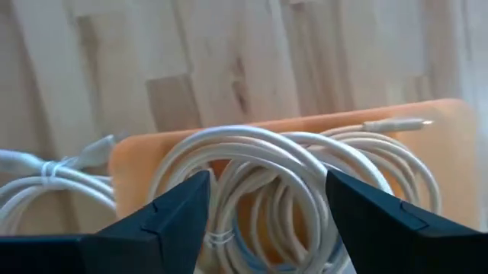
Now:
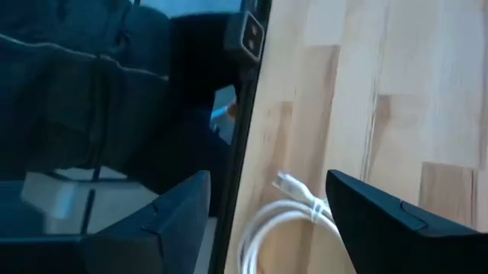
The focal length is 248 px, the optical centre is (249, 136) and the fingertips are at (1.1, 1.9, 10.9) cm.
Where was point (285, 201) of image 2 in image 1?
[14, 181]
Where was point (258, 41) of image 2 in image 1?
out of view
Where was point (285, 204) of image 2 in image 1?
[14, 185]
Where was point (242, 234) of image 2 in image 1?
out of view
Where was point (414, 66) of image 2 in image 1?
out of view
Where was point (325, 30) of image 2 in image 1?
out of view
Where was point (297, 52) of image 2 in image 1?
out of view
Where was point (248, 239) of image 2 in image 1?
out of view
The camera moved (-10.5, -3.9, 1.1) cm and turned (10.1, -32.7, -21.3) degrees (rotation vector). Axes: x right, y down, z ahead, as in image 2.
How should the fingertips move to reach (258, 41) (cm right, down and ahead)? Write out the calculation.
In image 1: out of view, so can't triangulate
Depth ≈ 30.2 cm
Right of the camera ≈ 1.2 cm
Down from the camera ≈ -11.7 cm
Offset = (right, down, depth) − fingertips = (1.2, -11.7, 30.2) − (1.1, 1.9, 10.9) = (0.1, -13.6, 19.3) cm
Would closing now pinch that exact spot? no
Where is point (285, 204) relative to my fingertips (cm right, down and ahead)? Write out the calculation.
In image 1: (14, 185)
Lens distortion: small
Corrected for the turn = (14, 185) rotated by (-10.1, 32.7, 21.3) degrees = (190, 167)
Parallax in x = 190 − 285 = -95 px
Pixels from centre = 190 − 249 = -59 px
Depth = (focal length × move right − pixels from centre × move ahead) / parallax = (248 × (-10.5) − (-59) × 1.1) / (-95) = (-2604 − (-64.9)) / (-95) = -2539.1 / (-95) = 26.7 cm
Right of the camera = (x − centre x) × depth / focal length = (285 − 249) × 26.7 / 248 = 3.9 cm
Down from the camera = (y − centre y) × depth / focal length = (204 − 136) × 26.7 / 248 = 7.3 cm
Offset = (right, down, depth) − fingertips = (3.9, 7.3, 26.7) − (1.1, 1.9, 10.9) = (2.8, 5.4, 15.8) cm
Would closing now pinch that exact spot? no
